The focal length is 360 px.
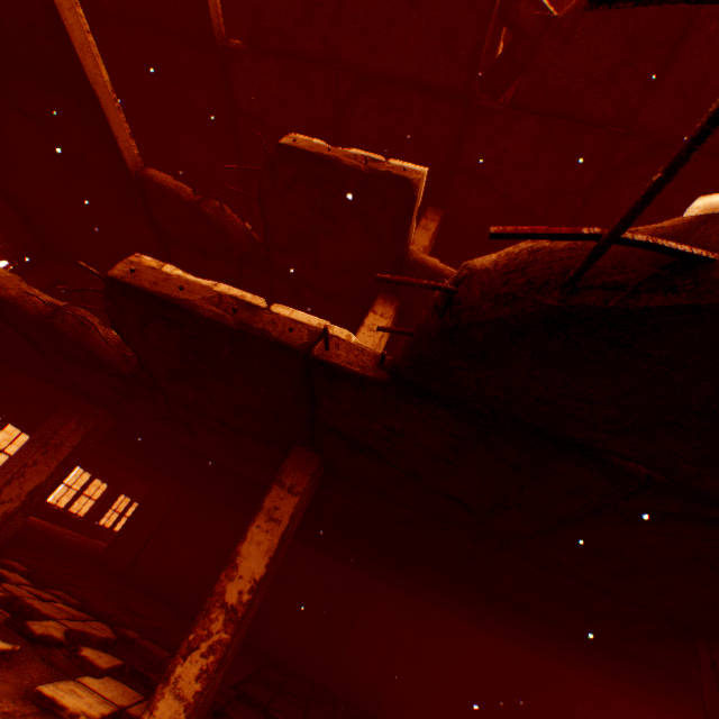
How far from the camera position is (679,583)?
3.39 m

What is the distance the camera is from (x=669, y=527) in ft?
8.91

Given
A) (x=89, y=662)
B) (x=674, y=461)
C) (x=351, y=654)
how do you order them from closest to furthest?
(x=674, y=461) → (x=89, y=662) → (x=351, y=654)

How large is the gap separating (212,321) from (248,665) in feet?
24.1

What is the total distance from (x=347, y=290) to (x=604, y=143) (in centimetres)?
486

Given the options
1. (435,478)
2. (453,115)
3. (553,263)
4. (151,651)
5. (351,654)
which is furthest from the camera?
(351,654)

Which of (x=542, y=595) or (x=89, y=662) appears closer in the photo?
(x=89, y=662)

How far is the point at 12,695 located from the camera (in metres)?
2.69

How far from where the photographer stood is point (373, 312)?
19.2 feet

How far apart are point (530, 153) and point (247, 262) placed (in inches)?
218

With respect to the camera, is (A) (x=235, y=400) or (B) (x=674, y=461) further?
(A) (x=235, y=400)

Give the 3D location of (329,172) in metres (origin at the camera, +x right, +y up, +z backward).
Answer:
(-0.41, 2.56, -4.93)

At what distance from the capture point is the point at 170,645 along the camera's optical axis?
556 cm

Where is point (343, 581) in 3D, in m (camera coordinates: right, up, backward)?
(-0.46, -6.32, -10.24)

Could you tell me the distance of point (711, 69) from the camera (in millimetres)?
4883

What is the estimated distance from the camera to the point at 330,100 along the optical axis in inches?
276

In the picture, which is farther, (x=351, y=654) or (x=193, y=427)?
(x=351, y=654)

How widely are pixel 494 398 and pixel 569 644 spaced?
775 cm

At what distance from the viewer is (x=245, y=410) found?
4.45m

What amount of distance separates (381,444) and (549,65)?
629cm

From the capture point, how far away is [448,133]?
670cm

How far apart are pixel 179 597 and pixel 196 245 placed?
9253mm

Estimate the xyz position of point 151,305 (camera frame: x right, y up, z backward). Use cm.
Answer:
(-191, 50, -330)
